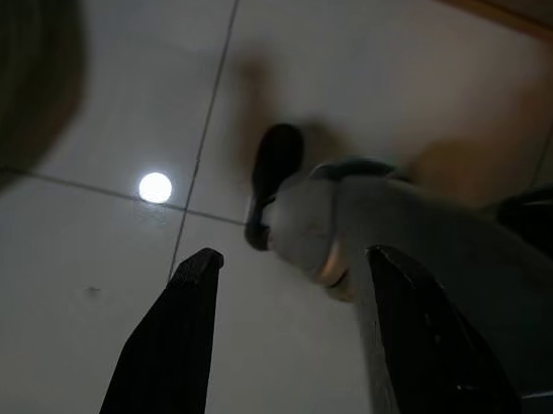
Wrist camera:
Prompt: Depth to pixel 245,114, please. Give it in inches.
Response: Relative to the camera, pixel 245,114 sits at a depth of 24.6 in.

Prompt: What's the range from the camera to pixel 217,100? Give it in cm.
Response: In this image, the depth of pixel 217,100 is roughly 61.7 cm.

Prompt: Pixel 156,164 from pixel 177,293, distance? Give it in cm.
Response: The straight-line distance between pixel 156,164 and pixel 177,293 is 55.9 cm.

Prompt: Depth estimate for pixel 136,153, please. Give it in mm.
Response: From the viewpoint of this photo, pixel 136,153 is 611 mm away.

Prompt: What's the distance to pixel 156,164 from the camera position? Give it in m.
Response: The camera sees pixel 156,164 at a depth of 0.616 m.

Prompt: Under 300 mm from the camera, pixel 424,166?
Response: no

